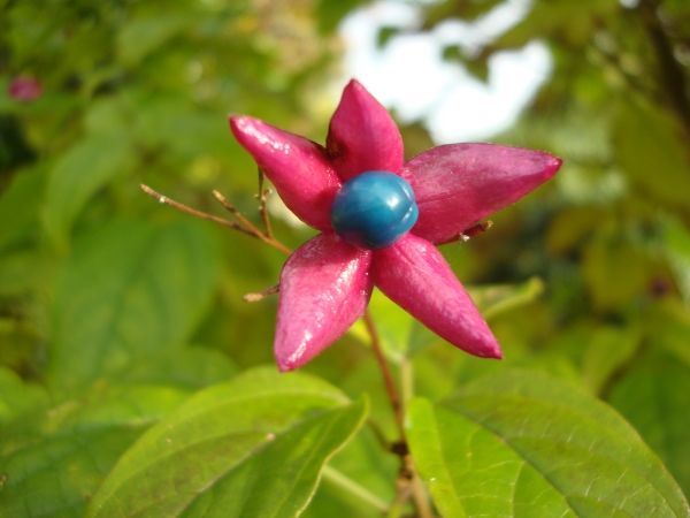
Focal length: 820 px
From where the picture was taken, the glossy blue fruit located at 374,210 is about 6 centimeters away.
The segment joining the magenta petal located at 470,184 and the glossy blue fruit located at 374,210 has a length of 1 centimeter.
